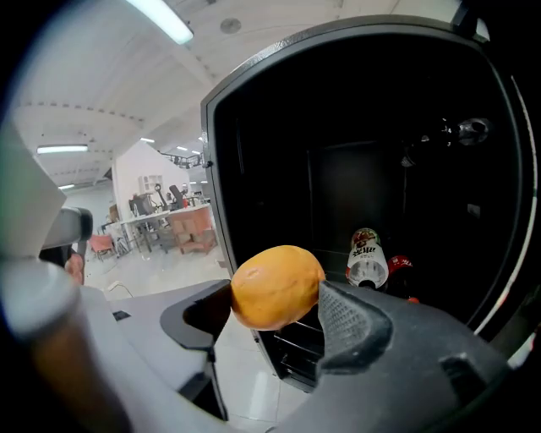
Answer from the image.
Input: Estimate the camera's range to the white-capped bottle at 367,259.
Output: about 7.6 inches
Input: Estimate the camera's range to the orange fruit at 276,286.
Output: about 3.8 inches
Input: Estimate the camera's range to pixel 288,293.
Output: about 3.8 inches
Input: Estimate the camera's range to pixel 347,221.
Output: about 14.4 inches
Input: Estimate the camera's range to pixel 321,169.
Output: about 14.4 inches
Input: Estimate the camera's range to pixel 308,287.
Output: about 4.0 inches
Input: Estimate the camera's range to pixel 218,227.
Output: about 7.6 inches
